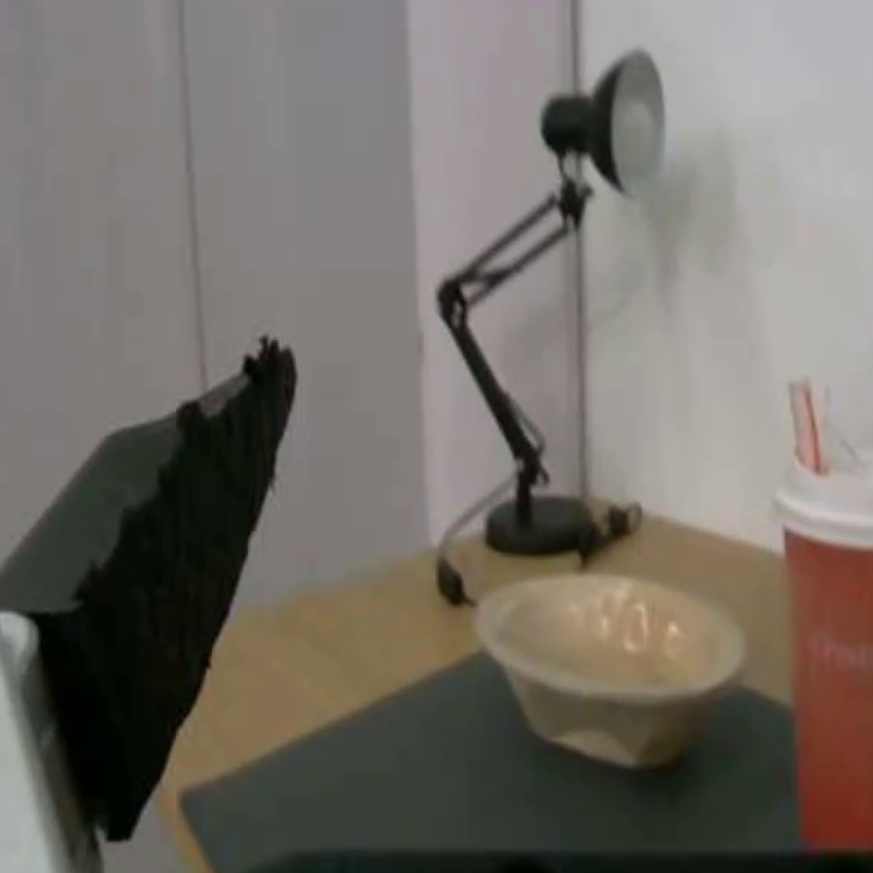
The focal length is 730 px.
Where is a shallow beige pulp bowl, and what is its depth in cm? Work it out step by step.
Pixel: (557, 639)
Edges: (477, 626), (716, 698)
Size in the image = √((716 - 477)² + (698 - 626)²) = 250 px
Real size ≈ 18.7 cm
Distance from the camera = focal length · real size / size in the image = 730 · 18.7 / 250 = 54.6 cm
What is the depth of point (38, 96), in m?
0.987
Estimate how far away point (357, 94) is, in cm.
130.6
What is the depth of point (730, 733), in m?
0.559
